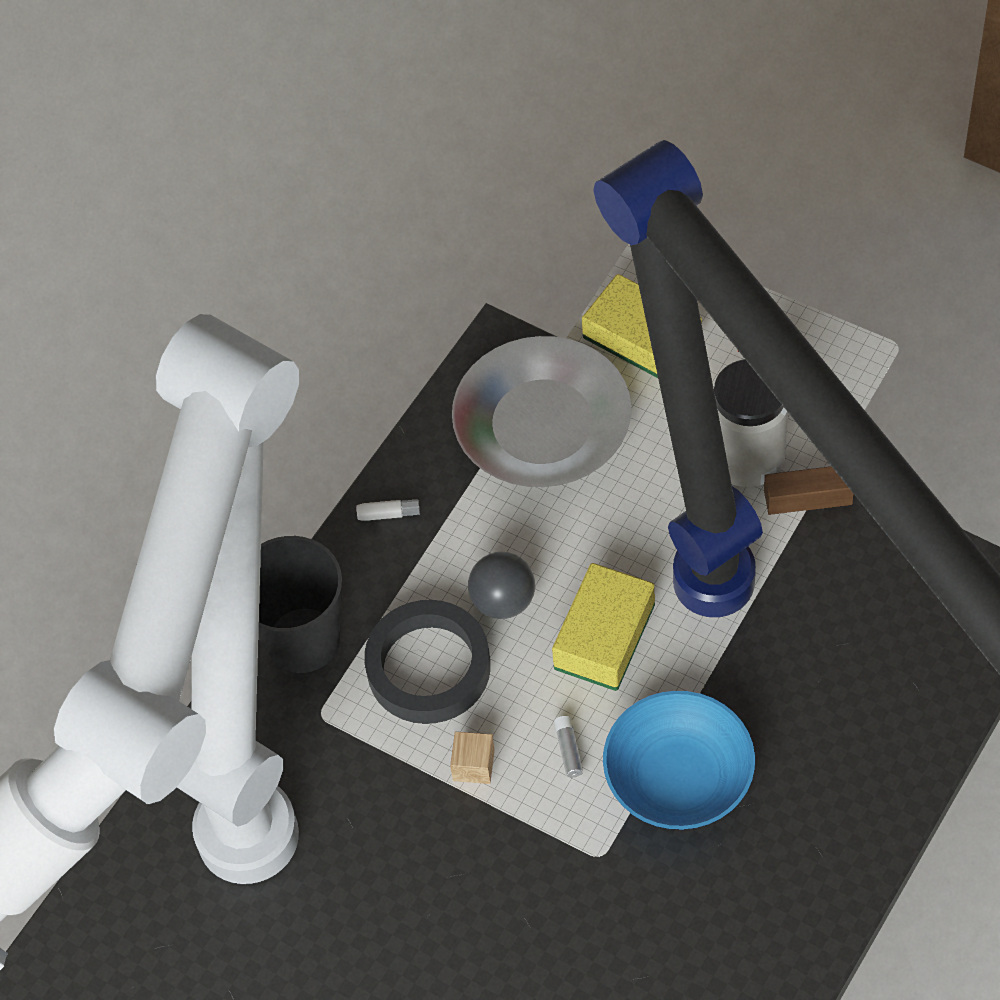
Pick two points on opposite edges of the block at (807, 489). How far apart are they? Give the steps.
Physical size ≈ 3.5 cm
Endpoints: (805, 469), (810, 509)
Apparent size = √((810 - 805)² + (509 - 469)²) = 40 px
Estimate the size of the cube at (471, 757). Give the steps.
Physical size ≈ 4.0 cm
Endpoints: (469, 782), (474, 733)
Apparent size = √((474 - 469)² + (782 - 733)²) = 49 px
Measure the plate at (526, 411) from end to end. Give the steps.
Physical size ≈ 15.6 cm
Endpoints: (452, 411), (630, 411)
Apparent size = 630 - 452 = 178 px
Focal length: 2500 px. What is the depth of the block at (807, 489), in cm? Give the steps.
Depth = focal length · physical size / apparent size = 2500 · 3.5 / 40 = 218.8 cm
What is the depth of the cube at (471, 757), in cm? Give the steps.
Depth = focal length · physical size / apparent size = 2500 · 4.0 / 49 = 204.1 cm
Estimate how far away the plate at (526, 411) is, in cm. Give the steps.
Depth = focal length · physical size / apparent size = 2500 · 15.6 / 178 = 219.1 cm
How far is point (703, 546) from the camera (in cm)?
201.1
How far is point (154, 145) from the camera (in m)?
3.597
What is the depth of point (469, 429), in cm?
219.7
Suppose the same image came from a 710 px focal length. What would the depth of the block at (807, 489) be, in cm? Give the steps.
Depth = focal length · physical size / apparent size = 710 · 3.5 / 40 = 62.1 cm
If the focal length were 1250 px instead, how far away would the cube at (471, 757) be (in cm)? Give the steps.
Depth = focal length · physical size / apparent size = 1250 · 4.0 / 49 = 102.0 cm
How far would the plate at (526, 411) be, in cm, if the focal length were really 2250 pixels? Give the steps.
Depth = focal length · physical size / apparent size = 2250 · 15.6 / 178 = 197.2 cm
